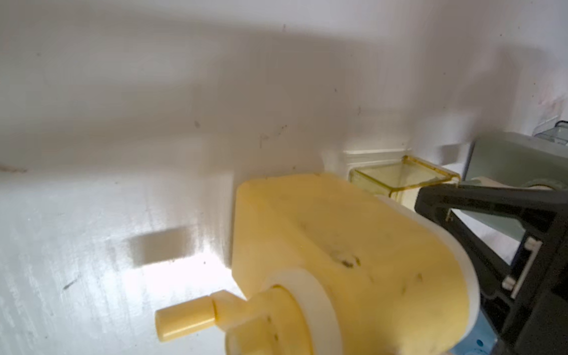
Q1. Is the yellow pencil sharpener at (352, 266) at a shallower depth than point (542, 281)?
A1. Yes.

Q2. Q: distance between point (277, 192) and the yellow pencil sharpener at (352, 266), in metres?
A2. 0.048

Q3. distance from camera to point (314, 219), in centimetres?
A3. 11.6

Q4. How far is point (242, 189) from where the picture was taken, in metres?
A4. 0.139

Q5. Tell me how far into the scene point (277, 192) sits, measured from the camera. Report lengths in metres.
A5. 0.133

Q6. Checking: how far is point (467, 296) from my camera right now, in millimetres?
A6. 105

